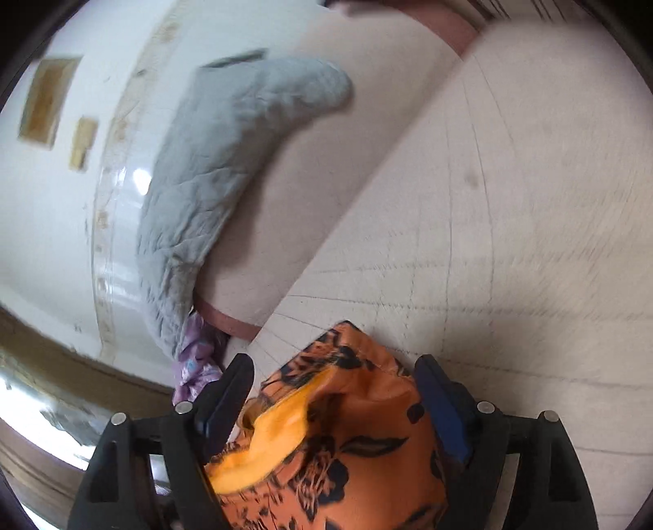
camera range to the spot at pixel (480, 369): 5in
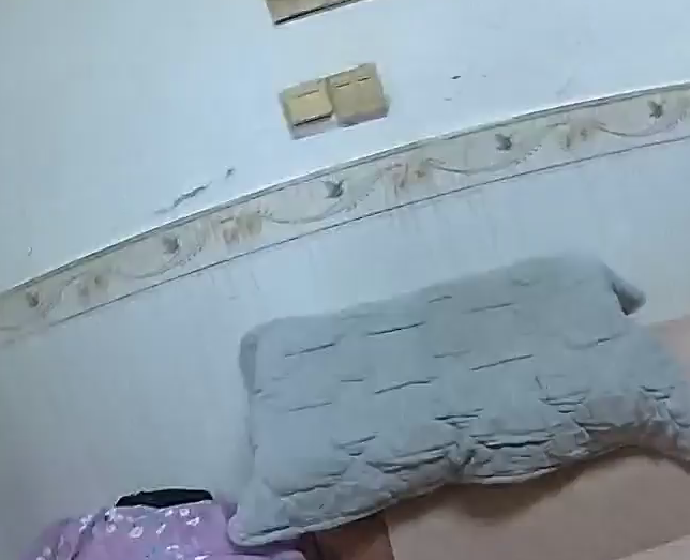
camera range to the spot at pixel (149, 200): 45in
